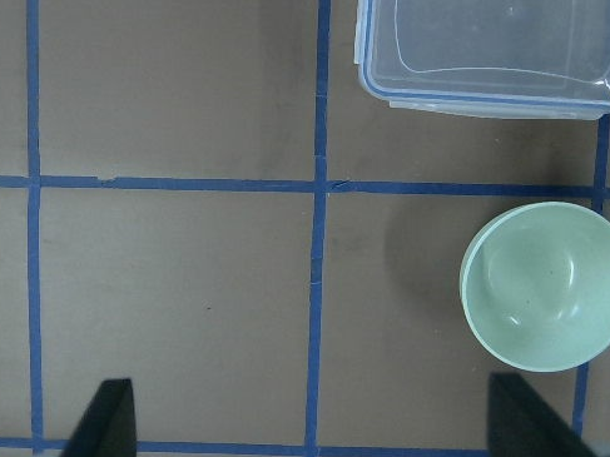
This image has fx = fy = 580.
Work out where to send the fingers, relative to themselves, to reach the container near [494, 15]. right by 15.2 centimetres, up by 14.6 centimetres, forward by 27.6 centimetres
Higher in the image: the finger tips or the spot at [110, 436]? the finger tips
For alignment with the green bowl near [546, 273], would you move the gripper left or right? right
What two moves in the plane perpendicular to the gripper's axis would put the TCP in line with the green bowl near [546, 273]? right by 22.9 centimetres, down by 6.0 centimetres
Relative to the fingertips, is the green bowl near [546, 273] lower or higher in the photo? higher
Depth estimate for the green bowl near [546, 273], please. 49.8 centimetres
